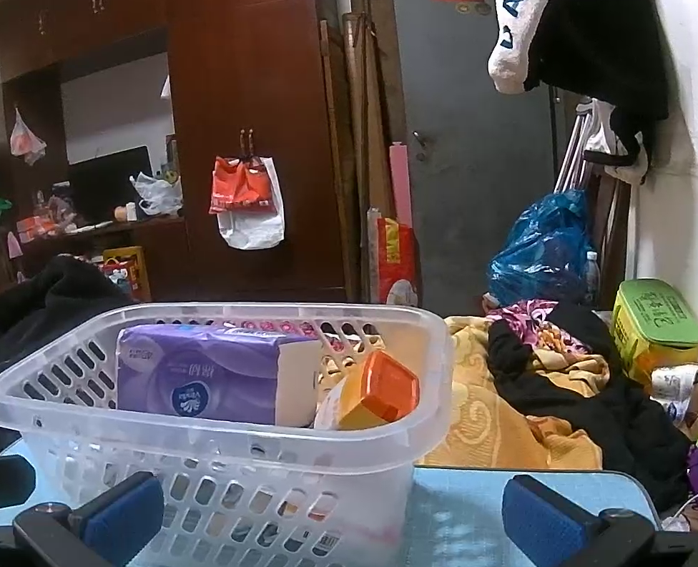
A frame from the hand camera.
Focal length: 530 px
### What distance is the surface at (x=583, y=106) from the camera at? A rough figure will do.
about 1.7 metres

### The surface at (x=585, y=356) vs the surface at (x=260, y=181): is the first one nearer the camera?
yes

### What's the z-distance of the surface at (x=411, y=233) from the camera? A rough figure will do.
about 2.7 metres

